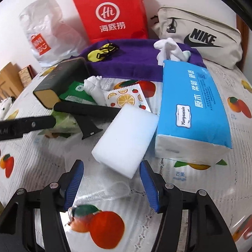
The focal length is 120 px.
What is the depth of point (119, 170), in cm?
11.4
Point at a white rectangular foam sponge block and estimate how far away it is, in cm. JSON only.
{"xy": [124, 139], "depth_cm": 12.6}
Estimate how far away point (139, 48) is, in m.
0.32
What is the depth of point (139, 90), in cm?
19.4
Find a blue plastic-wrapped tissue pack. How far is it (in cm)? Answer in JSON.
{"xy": [194, 108], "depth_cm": 9.9}
